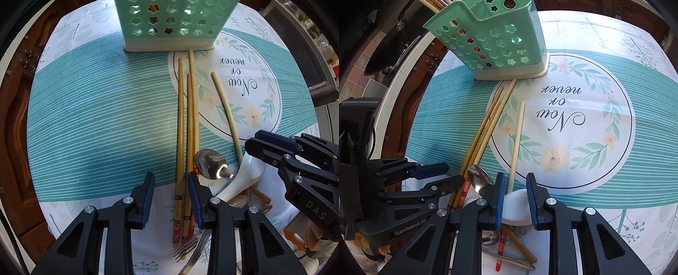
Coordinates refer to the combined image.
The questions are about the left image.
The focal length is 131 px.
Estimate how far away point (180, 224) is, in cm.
12.6
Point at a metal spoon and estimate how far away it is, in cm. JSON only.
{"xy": [210, 162], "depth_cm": 12.4}
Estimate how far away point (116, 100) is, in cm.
13.1
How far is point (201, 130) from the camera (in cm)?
13.8
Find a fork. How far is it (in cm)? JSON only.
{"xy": [192, 243], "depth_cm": 12.4}
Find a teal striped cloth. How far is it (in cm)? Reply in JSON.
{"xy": [95, 127], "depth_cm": 12.7}
